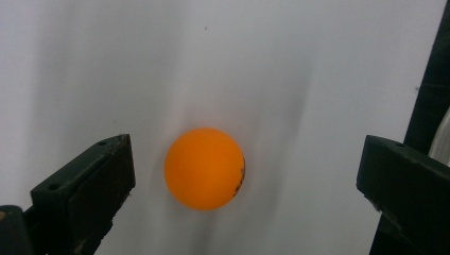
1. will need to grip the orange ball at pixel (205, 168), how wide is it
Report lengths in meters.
0.04 m
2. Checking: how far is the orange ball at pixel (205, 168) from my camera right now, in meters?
0.10 m
